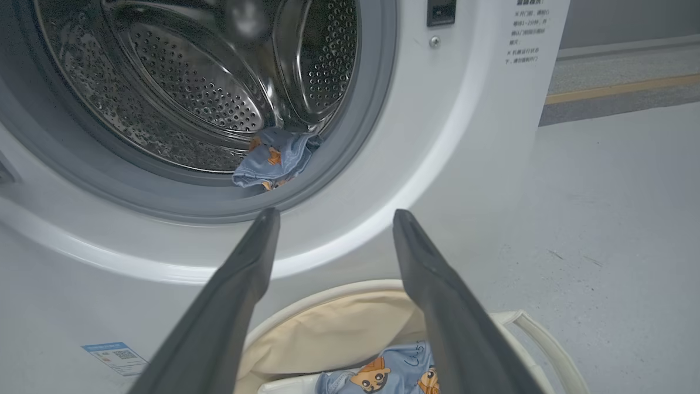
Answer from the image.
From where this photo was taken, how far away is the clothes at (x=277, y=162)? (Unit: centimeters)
Its depth is about 33 cm.
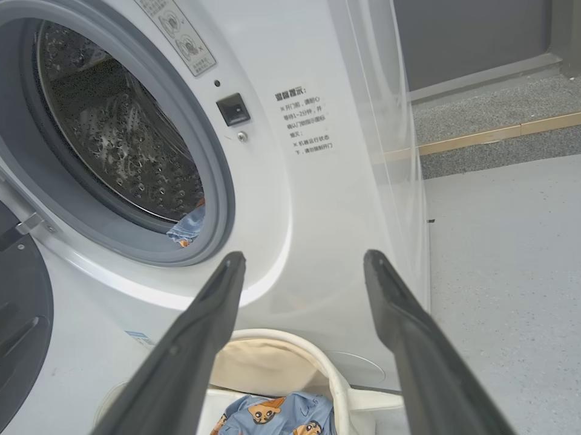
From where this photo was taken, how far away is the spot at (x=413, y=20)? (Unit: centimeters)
Its depth is about 90 cm.
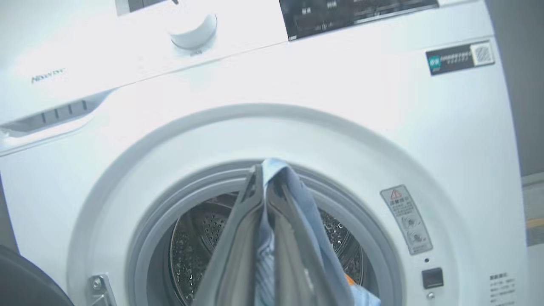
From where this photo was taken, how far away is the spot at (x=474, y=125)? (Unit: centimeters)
Its depth is about 20 cm.
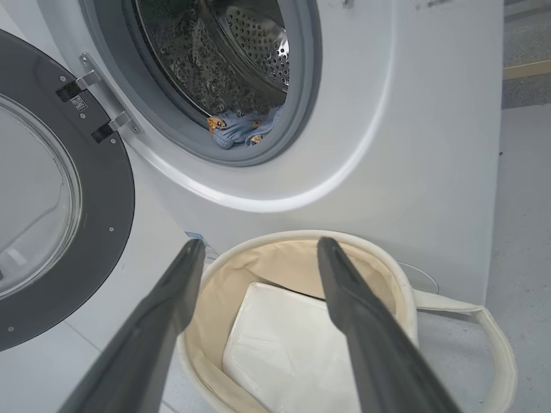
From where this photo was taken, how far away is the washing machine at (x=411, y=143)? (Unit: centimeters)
Its depth is about 27 cm.
